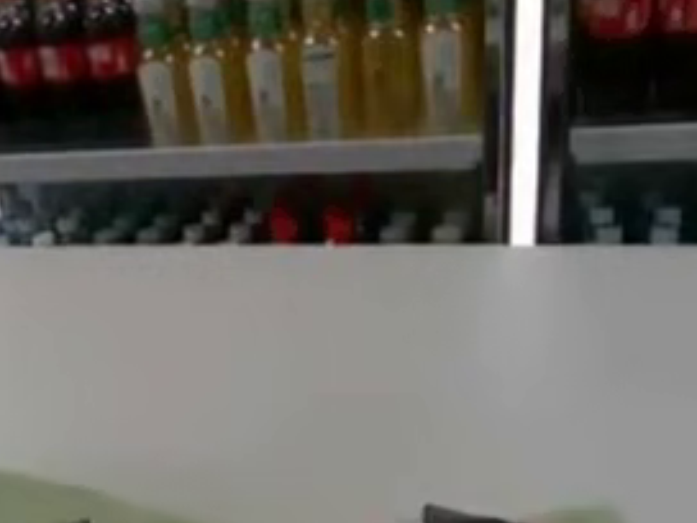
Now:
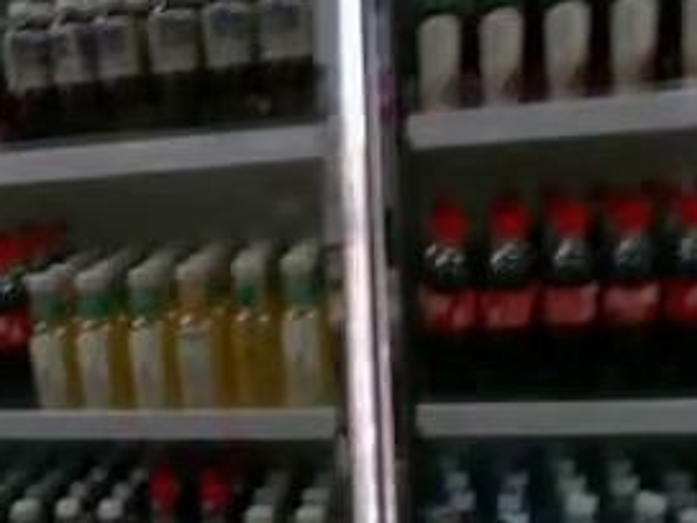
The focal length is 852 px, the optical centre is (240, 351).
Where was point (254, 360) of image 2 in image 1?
[388, 81]
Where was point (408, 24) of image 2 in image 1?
out of view
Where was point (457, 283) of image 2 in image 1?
out of view
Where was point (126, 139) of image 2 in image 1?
out of view
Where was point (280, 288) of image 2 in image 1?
out of view
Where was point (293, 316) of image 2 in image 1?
[434, 29]
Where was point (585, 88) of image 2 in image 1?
out of view
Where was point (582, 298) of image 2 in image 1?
out of view
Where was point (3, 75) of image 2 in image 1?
out of view
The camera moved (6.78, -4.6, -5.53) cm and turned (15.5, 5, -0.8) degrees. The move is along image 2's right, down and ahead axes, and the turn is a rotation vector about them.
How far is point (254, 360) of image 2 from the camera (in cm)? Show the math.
Same point in image 1: (388, 81)
Lens distortion: small
Corrected for the turn = (388, 81) rotated by (-15.5, -5, 0.8) degrees = (309, 323)
Shift in x = 309 - 254 = 55 px
Pixels from centre = 309 - 240 = 69 px
Depth = (focal length · move right - pixels from centre · move ahead) / shift = (852 · 6.78 - 69 · (-5.53)) / 55 = (5776.56 - (-381.57)) / 55 = 6158.13 / 55 = 112.0 cm
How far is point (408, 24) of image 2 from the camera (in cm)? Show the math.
Same point in image 1: out of view, so can't triangulate
Depth ≈ 102.8 cm
